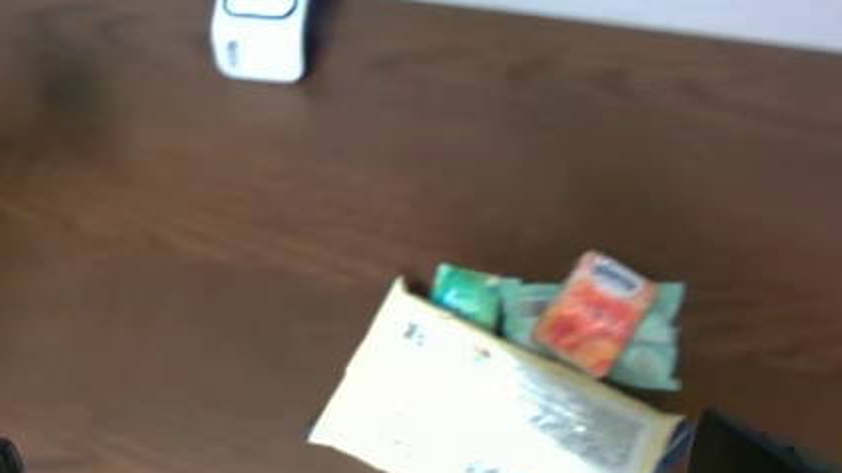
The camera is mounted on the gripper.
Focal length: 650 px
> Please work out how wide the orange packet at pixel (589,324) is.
5.3 centimetres
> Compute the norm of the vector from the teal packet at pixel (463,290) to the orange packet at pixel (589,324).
9.8 centimetres
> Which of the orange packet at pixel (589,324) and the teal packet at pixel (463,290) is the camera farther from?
The teal packet
